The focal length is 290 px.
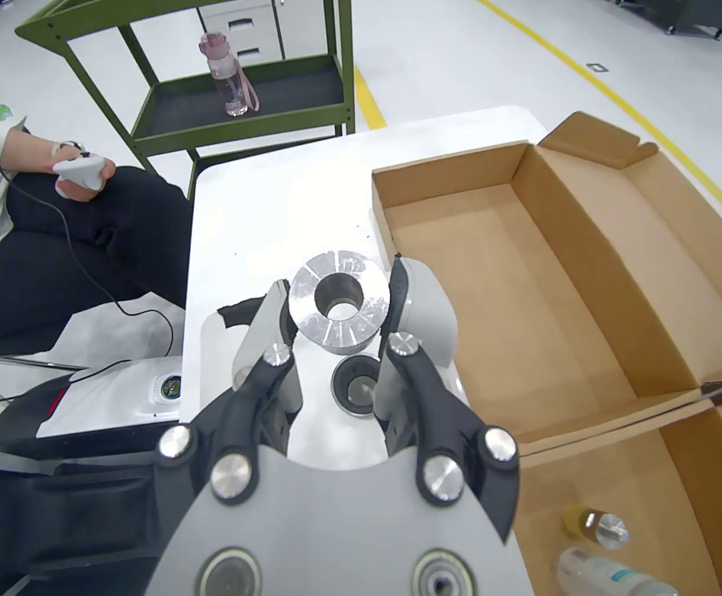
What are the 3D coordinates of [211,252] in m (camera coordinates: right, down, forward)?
(-0.210, -0.063, 0.387)

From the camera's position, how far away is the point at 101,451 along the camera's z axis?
56.7 cm

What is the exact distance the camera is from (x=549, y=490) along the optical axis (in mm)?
251

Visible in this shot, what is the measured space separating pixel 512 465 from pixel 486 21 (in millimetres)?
2872

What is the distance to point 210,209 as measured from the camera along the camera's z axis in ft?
1.382

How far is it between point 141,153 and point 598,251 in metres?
1.054

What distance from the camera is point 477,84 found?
58.21 inches

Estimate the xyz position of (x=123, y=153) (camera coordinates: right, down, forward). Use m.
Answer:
(-1.304, -0.789, 1.407)

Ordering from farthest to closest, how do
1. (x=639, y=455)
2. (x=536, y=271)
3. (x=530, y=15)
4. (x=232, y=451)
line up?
(x=530, y=15)
(x=536, y=271)
(x=639, y=455)
(x=232, y=451)

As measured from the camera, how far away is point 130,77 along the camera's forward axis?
1.730 m

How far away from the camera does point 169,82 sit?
0.846 metres

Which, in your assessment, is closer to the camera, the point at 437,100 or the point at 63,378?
the point at 63,378

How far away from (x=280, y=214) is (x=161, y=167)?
1371mm

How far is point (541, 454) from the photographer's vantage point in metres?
0.209

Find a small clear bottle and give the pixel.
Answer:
[613, 576]

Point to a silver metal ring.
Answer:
(330, 332)

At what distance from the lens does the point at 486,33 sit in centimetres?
175.2

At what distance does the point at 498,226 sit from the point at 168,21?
11.512 feet

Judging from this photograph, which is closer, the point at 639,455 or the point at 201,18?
the point at 639,455
